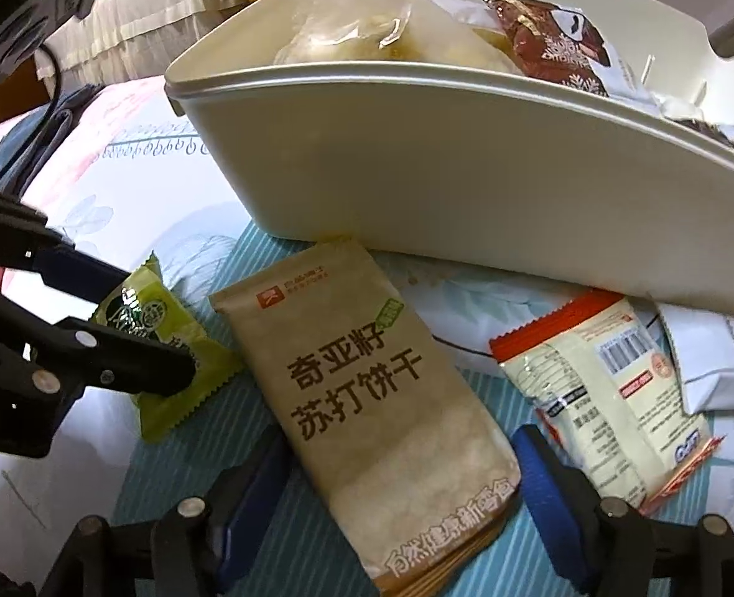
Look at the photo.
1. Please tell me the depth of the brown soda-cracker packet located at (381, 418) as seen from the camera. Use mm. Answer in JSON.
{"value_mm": 114}
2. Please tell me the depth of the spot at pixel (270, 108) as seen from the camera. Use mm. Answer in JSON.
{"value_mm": 97}
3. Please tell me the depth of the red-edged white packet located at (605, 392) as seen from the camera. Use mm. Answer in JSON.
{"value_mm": 110}
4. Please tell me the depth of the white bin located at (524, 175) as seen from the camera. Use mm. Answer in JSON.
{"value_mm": 98}
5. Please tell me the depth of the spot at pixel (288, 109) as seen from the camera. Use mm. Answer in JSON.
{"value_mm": 97}
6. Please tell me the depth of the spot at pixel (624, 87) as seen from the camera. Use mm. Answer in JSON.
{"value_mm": 99}
